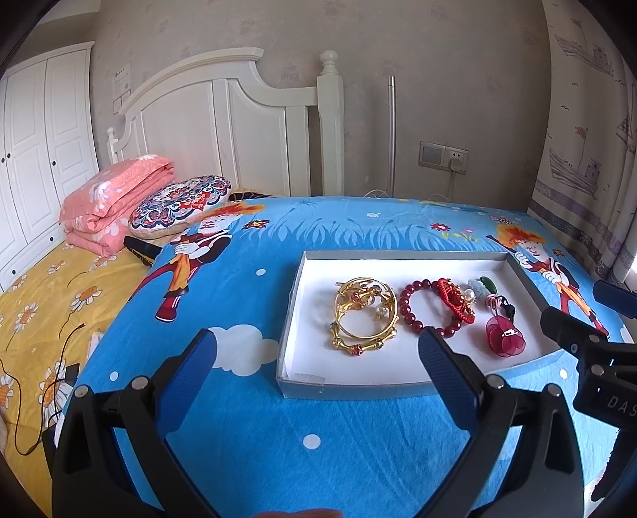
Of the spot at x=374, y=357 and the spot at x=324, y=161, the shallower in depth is the spot at x=374, y=357.
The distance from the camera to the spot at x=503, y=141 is 59 cm.
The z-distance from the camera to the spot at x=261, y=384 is 19 cm.
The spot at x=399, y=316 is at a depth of 24 cm.
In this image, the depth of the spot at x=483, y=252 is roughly 28 cm.
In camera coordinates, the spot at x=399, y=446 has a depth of 14 cm.
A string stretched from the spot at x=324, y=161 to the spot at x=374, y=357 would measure 73 cm.
